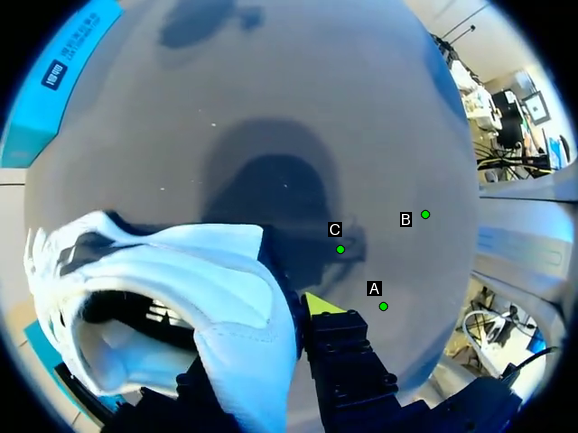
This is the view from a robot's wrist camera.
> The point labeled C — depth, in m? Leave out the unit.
0.145
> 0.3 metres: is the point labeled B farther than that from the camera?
no
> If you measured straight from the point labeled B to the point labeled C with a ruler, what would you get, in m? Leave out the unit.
0.096
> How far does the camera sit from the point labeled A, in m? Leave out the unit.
0.153
